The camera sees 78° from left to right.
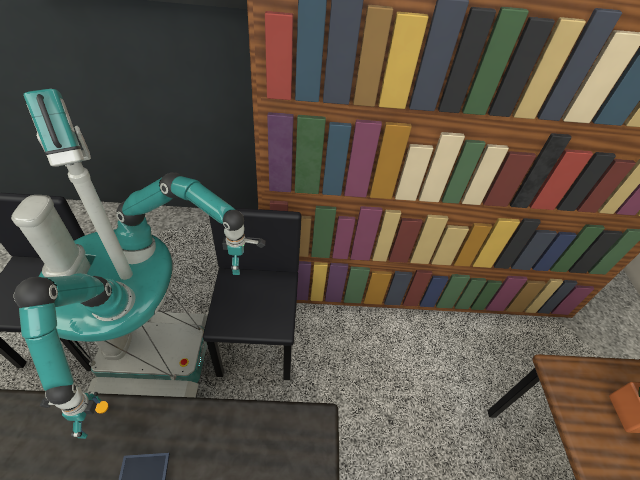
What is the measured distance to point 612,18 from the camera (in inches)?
51.27

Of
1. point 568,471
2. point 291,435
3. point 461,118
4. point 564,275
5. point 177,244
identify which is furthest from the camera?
point 177,244

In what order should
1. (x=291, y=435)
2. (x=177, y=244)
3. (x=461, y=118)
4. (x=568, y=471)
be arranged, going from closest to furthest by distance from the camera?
(x=291, y=435) → (x=461, y=118) → (x=568, y=471) → (x=177, y=244)

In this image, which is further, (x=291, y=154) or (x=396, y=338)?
(x=396, y=338)

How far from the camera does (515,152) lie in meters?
1.711

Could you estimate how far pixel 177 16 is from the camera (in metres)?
2.113

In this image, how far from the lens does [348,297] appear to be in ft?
8.294

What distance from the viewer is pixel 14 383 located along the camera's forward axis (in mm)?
2153

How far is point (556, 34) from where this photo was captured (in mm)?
1342

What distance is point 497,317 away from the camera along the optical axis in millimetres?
2670

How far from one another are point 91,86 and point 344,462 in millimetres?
2584

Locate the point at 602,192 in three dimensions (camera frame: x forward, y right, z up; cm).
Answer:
(185.2, 131.6, 22.1)

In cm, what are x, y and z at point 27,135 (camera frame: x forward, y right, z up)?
(267.7, -197.0, 70.4)

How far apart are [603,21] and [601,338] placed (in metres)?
2.108

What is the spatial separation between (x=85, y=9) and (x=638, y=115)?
8.672ft

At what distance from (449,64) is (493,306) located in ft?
5.552

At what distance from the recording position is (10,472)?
1.233m

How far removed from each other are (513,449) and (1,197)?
2823mm

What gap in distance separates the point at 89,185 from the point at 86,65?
147.0 cm

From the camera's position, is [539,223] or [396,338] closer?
[539,223]

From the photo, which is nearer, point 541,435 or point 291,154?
point 291,154

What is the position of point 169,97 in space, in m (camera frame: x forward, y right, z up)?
(2.457, -0.930, 0.881)

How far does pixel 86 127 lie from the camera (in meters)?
2.624
